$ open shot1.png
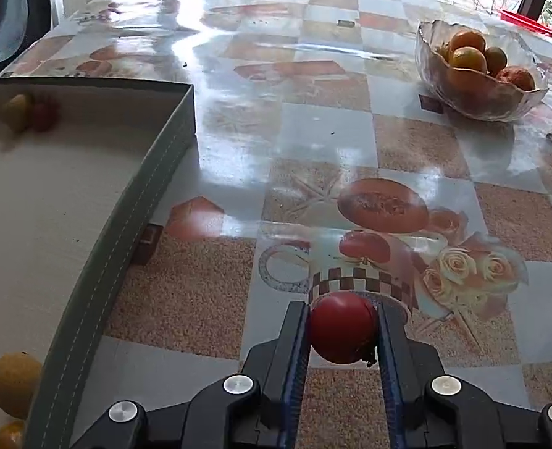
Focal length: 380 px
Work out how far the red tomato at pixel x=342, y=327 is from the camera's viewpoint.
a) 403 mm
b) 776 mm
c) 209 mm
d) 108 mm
d)
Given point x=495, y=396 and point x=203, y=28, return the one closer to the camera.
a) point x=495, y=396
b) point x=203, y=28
a)
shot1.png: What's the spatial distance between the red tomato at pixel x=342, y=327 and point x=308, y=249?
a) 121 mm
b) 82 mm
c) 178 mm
b)
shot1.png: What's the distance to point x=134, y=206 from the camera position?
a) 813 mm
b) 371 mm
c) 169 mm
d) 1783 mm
c)
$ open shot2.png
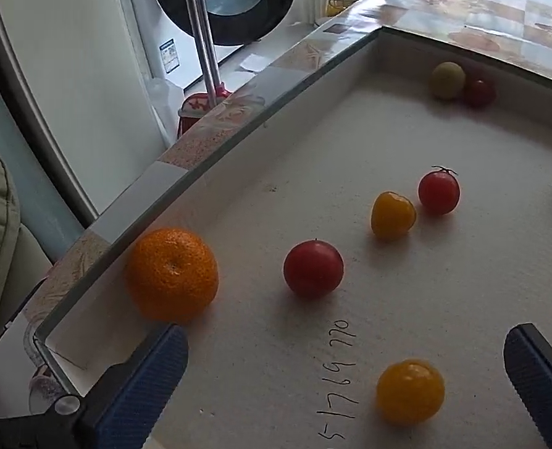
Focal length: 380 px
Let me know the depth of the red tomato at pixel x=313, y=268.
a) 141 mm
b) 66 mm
a)
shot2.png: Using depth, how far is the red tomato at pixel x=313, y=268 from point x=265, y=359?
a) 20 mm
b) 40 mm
b)
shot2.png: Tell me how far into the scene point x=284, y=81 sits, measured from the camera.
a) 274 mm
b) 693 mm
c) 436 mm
a)
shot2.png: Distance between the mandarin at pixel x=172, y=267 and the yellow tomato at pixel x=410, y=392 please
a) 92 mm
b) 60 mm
a)
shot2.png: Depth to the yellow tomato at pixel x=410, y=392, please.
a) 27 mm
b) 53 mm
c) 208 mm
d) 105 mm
d)
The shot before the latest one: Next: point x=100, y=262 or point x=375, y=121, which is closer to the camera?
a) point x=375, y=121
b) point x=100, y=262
b)
